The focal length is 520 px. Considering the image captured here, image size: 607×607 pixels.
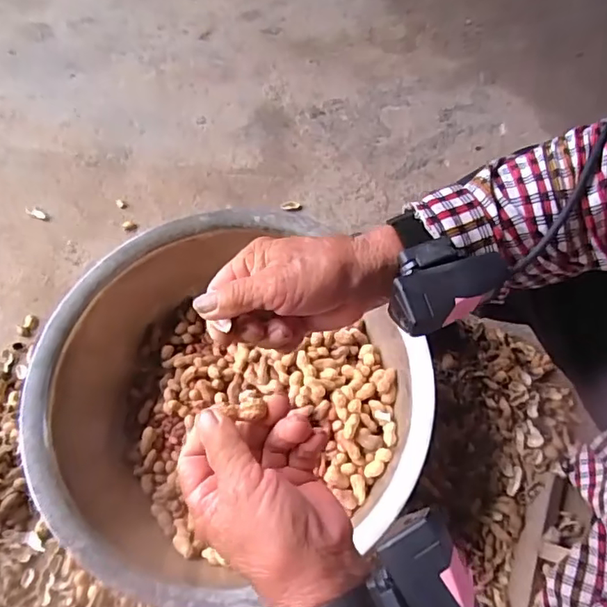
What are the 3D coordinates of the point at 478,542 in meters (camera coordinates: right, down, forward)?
(0.216, 0.295, 0.657)

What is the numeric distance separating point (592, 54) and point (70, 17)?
1.007 meters

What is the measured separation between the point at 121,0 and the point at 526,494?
3.720ft

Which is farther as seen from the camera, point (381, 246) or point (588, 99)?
point (588, 99)

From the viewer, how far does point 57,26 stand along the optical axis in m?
1.010

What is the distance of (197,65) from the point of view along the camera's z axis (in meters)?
0.988

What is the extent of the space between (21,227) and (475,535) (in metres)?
0.810

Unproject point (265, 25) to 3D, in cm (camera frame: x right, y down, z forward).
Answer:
(-7.4, -55.0, 101.1)

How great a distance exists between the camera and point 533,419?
0.696m

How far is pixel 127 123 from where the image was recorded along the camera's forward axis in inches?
36.98

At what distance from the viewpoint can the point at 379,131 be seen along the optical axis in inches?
35.88

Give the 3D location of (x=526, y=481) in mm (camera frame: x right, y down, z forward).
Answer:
(286, 228, 676)

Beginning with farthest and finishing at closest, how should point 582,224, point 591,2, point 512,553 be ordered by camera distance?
point 591,2
point 512,553
point 582,224

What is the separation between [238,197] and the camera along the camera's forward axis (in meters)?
0.880

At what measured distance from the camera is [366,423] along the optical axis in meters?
0.627

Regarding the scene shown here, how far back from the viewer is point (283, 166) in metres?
0.892

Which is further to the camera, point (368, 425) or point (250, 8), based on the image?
point (250, 8)

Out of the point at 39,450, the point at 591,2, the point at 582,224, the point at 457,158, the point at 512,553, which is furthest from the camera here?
the point at 591,2

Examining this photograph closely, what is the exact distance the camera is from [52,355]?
0.628 meters

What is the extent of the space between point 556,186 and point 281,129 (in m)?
0.681

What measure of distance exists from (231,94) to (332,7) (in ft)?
0.918

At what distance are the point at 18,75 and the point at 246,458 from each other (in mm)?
991

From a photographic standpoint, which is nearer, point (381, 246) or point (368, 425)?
point (381, 246)
